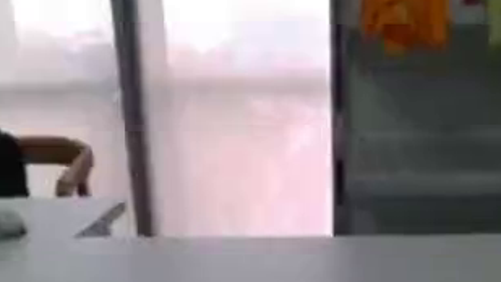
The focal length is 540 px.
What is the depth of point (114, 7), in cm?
174.9
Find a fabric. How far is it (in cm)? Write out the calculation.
Position in the image: (406, 2)
Opposite edges: (362, 14), (448, 14)
Size in the image = 448 − 362 = 86 px
Physical size ≈ 17.6 cm
Distance = focal length × physical size / size in the image = 540 × 17.6 / 86 = 110.5 cm
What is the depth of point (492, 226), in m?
1.570
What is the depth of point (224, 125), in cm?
180.4
